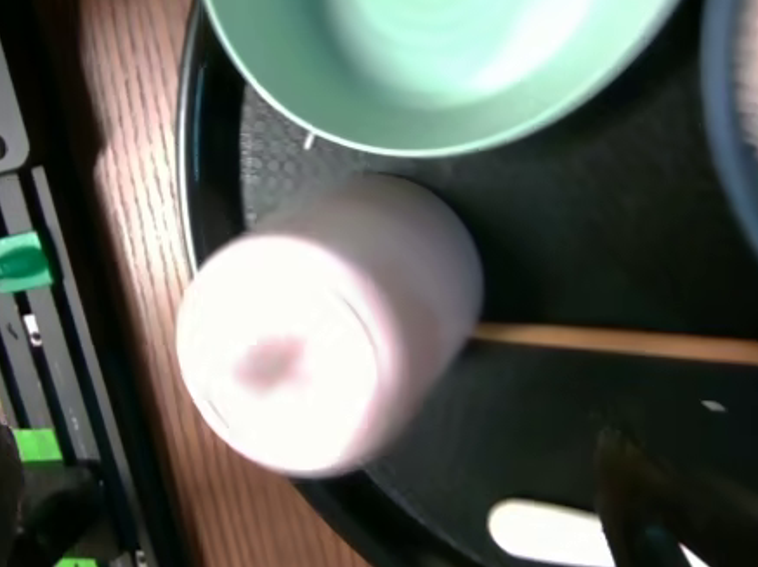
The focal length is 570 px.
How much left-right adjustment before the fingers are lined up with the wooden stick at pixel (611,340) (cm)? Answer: Probably 10.0 centimeters to the right.
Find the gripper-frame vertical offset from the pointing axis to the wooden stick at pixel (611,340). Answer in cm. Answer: Go 2.8 centimeters down.
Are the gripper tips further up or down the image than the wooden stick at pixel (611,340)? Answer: In the image, the gripper tips appear further down.
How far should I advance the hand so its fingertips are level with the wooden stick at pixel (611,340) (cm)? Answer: 8.7 centimeters or so.
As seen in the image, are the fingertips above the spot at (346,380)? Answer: No.
